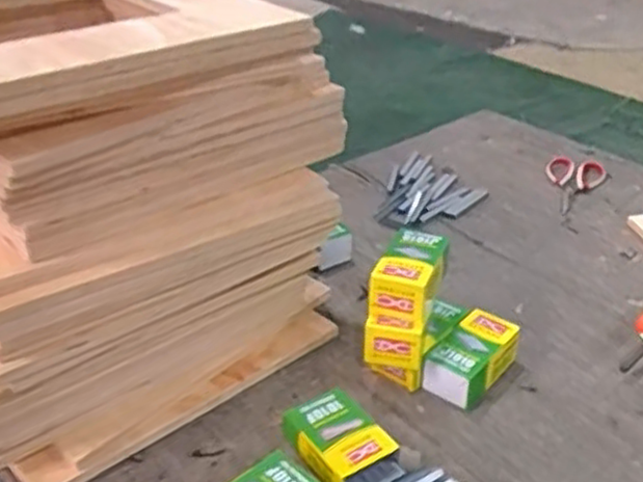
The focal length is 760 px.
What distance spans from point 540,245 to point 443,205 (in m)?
0.180

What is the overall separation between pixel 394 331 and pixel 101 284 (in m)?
0.324

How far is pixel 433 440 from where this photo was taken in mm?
830

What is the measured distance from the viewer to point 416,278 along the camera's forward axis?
850 mm

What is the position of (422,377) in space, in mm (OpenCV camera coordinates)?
(119, 161, 896)

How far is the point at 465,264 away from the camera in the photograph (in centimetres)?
114.2

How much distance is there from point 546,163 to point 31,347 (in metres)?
1.005

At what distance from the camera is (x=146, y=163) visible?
29.13 inches

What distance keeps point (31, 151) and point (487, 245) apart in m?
0.742

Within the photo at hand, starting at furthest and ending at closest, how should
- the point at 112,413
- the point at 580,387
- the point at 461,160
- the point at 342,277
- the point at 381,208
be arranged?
the point at 461,160
the point at 381,208
the point at 342,277
the point at 580,387
the point at 112,413

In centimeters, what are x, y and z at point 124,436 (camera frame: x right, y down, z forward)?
(-20.8, 20.6, 80.7)

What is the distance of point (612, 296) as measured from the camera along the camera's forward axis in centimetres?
106.6

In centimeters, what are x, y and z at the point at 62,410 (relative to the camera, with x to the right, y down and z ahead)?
(-26.1, 17.1, 77.5)

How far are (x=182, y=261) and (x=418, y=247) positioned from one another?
0.286 meters

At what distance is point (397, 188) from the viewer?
132.0 cm

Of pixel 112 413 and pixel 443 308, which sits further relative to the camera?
pixel 443 308

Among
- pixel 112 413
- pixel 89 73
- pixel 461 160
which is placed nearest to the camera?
pixel 89 73

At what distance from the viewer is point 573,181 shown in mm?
1350

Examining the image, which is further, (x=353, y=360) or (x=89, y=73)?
(x=353, y=360)

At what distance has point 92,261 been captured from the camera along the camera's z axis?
0.728 m

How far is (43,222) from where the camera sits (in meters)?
0.690

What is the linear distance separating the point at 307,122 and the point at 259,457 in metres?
0.377

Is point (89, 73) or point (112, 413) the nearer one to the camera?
point (89, 73)
